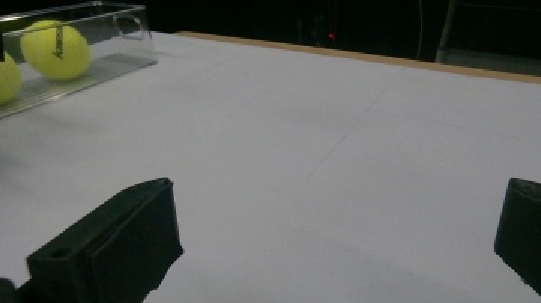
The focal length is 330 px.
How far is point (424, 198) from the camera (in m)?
0.22
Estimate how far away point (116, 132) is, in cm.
29.6
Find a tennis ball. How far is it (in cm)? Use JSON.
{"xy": [56, 51], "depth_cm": 35.7}
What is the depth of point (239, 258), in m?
0.18
